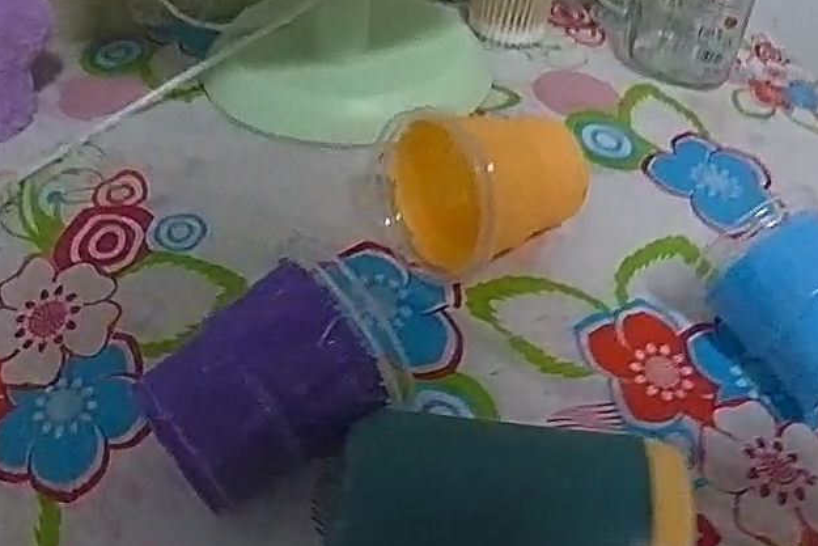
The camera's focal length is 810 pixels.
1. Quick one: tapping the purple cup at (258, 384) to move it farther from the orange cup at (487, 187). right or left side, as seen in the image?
Right.
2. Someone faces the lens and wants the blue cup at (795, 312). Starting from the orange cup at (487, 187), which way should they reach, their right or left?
Left.
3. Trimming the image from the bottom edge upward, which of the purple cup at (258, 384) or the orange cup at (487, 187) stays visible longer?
The orange cup.
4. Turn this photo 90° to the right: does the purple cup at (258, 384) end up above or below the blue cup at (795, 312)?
Above.
